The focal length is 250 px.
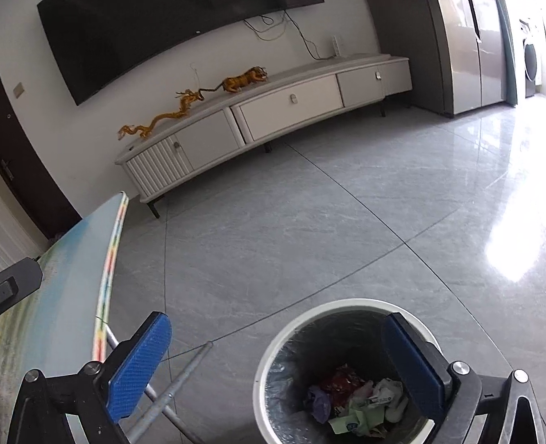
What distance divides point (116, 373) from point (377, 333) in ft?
1.192

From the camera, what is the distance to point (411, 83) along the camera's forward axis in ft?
4.305

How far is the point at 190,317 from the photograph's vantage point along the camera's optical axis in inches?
28.50

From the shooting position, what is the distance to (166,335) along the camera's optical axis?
97mm

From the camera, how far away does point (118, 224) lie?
32.2 cm

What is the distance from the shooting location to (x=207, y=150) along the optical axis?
1.215 meters

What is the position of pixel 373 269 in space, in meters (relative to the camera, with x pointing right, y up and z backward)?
(0.281, -0.128, -0.655)

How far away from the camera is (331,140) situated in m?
1.330

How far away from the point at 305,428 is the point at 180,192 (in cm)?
140.2

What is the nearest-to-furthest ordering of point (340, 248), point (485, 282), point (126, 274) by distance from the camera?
point (485, 282) < point (340, 248) < point (126, 274)

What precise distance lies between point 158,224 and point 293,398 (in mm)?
1149

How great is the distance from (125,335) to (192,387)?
38.7 cm

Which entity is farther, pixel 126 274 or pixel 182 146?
pixel 182 146

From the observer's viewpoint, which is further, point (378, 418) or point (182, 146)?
point (182, 146)

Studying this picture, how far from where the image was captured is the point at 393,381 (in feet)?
1.045

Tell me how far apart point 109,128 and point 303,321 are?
1.491 meters

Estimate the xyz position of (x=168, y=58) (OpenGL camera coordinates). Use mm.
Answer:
(-578, 924, -1097)

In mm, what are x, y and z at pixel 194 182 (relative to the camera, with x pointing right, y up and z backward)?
(-474, 243, -1473)

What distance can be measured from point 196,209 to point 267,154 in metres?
0.525

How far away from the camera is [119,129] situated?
44.25 inches

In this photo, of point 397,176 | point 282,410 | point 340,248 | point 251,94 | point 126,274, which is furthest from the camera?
point 251,94

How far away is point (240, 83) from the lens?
121.4 cm

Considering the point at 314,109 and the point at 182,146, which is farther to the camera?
the point at 314,109
